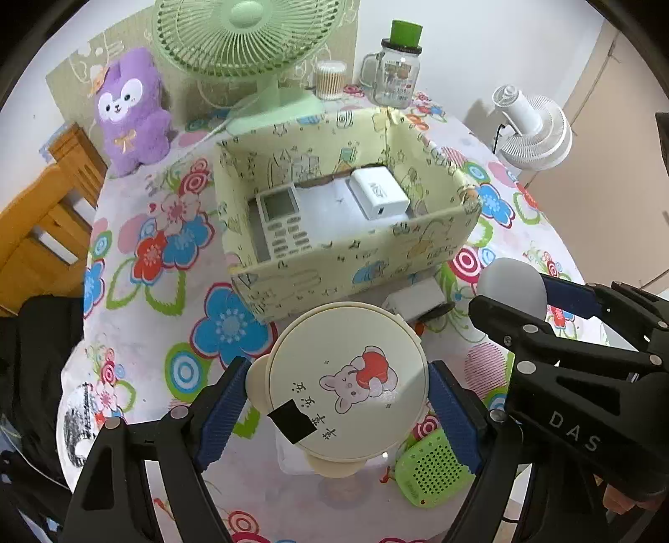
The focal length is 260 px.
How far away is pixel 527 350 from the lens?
0.079 m

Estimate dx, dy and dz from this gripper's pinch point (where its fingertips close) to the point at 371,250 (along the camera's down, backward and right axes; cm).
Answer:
(-6.1, -3.0, 2.2)

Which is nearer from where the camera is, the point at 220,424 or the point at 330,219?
the point at 220,424

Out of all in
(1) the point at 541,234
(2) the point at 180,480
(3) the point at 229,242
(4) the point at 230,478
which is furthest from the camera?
(1) the point at 541,234

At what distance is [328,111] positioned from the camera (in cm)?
36.7

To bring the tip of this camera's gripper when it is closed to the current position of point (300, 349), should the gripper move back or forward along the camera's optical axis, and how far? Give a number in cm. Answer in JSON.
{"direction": "back", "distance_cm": 2.3}

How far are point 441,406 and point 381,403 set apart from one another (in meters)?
0.026

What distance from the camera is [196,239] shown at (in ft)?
0.841

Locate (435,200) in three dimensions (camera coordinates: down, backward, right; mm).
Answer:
(-86, -220, 93)

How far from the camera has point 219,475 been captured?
0.169 meters

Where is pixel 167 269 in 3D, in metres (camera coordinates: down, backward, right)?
(-0.025, -0.241, -0.189)

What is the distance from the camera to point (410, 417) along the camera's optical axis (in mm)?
102

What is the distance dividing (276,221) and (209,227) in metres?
0.093

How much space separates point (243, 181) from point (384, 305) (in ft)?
0.612

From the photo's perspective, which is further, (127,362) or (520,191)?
(520,191)

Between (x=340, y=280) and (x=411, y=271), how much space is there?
0.079m

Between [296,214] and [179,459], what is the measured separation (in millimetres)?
222

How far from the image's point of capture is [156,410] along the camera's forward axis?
0.185m

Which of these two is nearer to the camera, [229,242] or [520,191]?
[229,242]

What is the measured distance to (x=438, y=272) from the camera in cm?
25.7

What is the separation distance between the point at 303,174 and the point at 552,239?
38.6 centimetres

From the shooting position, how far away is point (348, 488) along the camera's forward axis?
0.571 ft

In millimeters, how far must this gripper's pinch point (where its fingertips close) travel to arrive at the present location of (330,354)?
24

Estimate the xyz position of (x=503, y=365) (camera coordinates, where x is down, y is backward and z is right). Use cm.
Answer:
(7.8, -22.2, 17.5)

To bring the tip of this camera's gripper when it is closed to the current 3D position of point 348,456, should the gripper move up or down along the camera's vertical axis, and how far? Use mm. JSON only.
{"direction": "down", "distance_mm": 37}

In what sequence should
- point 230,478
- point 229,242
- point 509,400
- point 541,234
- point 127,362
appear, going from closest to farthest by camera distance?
point 509,400 → point 229,242 → point 230,478 → point 127,362 → point 541,234

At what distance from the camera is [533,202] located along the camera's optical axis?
12.77 inches
